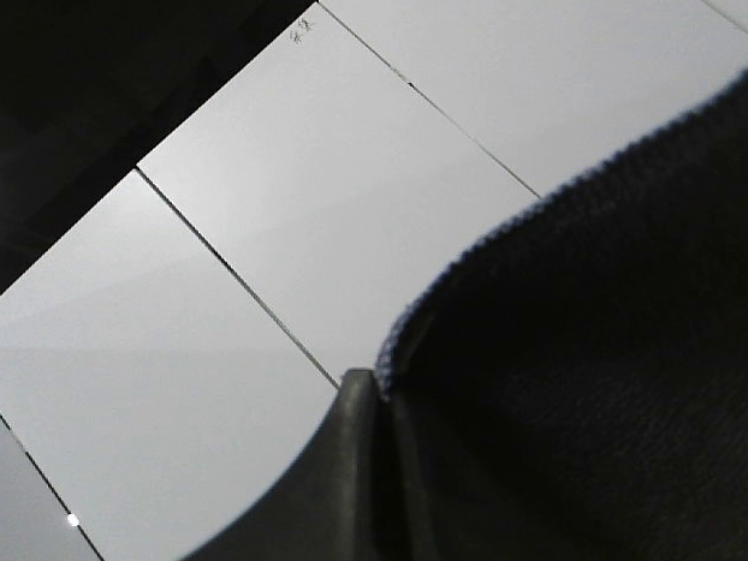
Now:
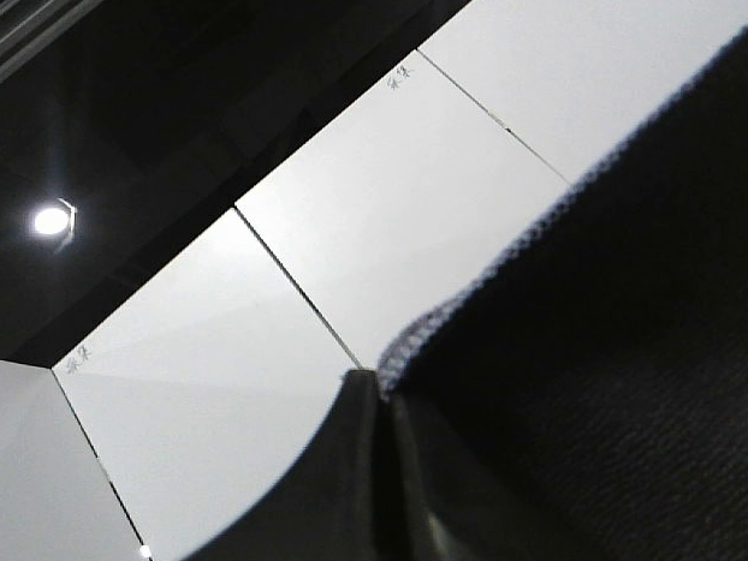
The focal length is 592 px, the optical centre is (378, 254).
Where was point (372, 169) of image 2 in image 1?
[279, 126]
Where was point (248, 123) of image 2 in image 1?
[144, 74]
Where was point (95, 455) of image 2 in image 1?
[8, 428]
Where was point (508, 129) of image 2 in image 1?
[411, 84]
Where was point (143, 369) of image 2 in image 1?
[52, 338]
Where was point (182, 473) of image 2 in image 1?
[102, 438]
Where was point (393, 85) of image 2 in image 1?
[296, 39]
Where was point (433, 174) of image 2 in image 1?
[340, 130]
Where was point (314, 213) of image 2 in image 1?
[222, 171]
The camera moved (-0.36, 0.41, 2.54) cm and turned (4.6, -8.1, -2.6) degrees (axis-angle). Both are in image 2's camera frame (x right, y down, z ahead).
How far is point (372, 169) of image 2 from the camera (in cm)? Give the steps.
Match in image 1: (279, 126)
Lens distortion: small
With the camera's turn undone = (279, 126) rotated by (-4.6, 8.1, 2.6) degrees = (369, 174)
Shift in y = 174 − 169 = 5 px, too small to triangulate
Depth by eye ≈ 90.7 cm
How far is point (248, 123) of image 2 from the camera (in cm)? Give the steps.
Match in image 1: (144, 74)
Lens distortion: small
With the camera's turn undone = (144, 74) rotated by (-4.6, 8.1, 2.6) degrees = (247, 123)
Shift in x = 247 − 248 = -1 px, too small to triangulate
Depth by eye ≈ 268.3 cm
